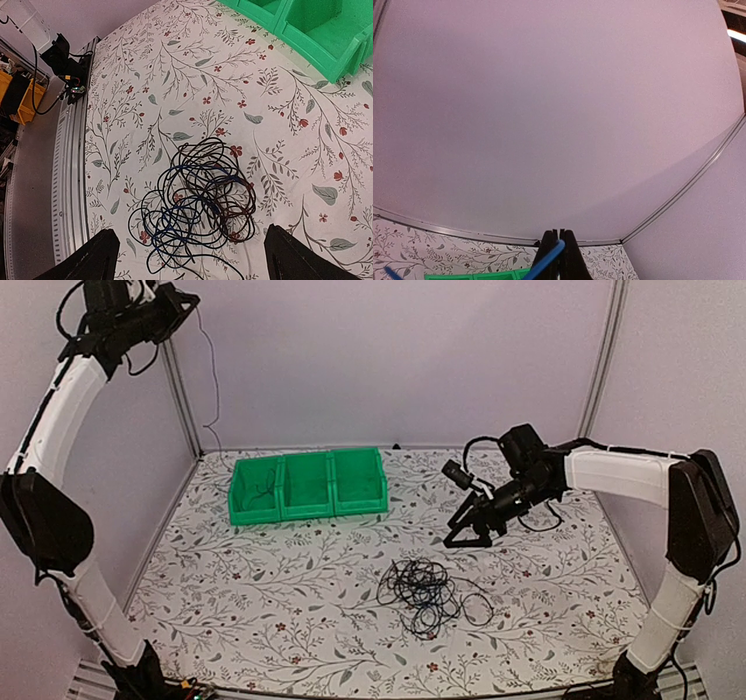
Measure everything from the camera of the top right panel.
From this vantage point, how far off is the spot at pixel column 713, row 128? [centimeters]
61.0 centimeters

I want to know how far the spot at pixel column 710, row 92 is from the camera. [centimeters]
47.9 centimeters

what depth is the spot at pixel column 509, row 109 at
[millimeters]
353 millimeters

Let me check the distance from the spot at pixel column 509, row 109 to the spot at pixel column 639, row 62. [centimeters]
27.3 centimeters

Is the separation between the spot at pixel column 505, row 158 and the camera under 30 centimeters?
no

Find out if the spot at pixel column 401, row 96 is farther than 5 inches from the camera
yes

